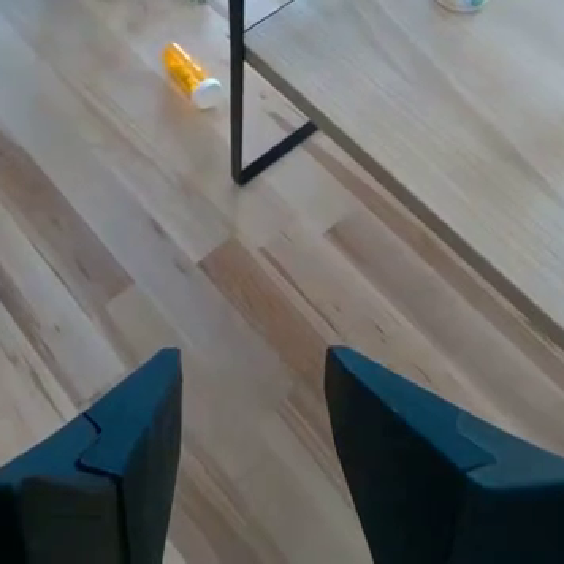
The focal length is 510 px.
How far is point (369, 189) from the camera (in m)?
0.416
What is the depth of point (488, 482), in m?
0.056
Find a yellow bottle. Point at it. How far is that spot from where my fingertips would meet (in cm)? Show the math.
Where the fingertips would meet: at (261, 367), depth ~ 10.9 cm
Yellow bottle: at (200, 87), depth ~ 44.2 cm
Ahead = object depth - fingertip depth = 44.2 - 10.9 = 33.3 cm
Right of the fingertips ~ -2.1 cm
Down from the fingertips ~ -18.5 cm
Total distance = sqrt(ahead**2 + right**2 + down**2) = sqrt(33.3**2 + (-2.1)**2 + (-18.5)**2) = 38.2 cm
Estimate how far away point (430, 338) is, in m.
0.371
